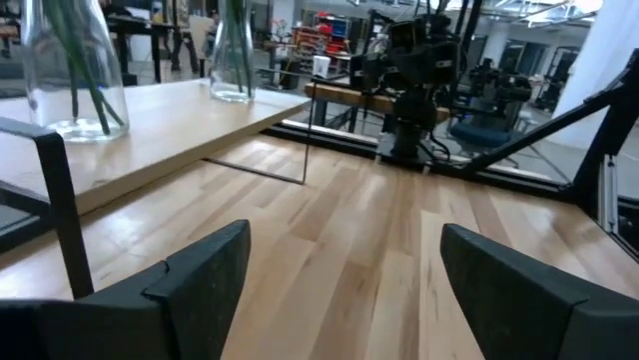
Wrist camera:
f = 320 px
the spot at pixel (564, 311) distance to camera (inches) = 2.5
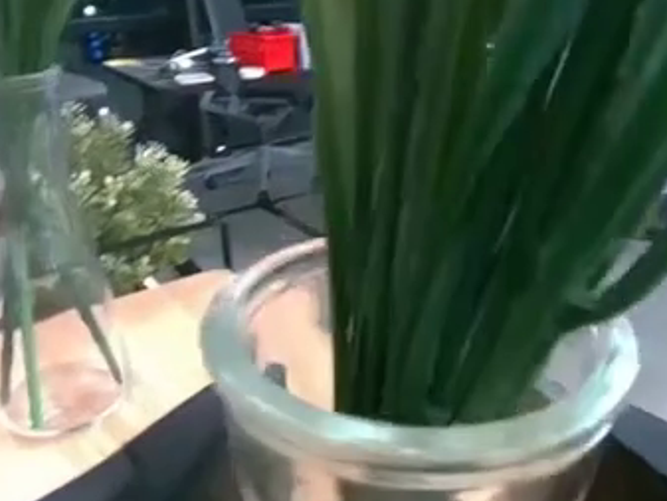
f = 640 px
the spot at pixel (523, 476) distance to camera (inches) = 2.6
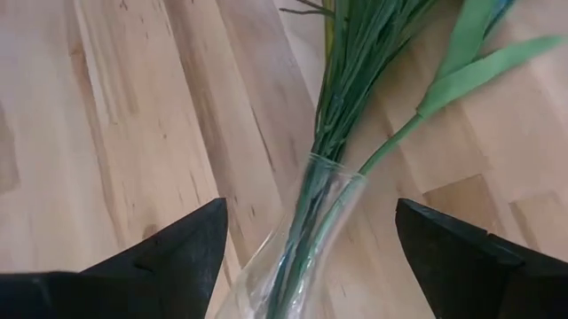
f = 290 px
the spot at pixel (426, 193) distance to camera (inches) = 7.2
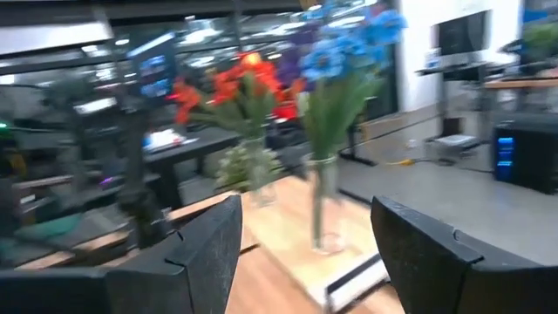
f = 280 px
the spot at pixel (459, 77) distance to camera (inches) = 118.6
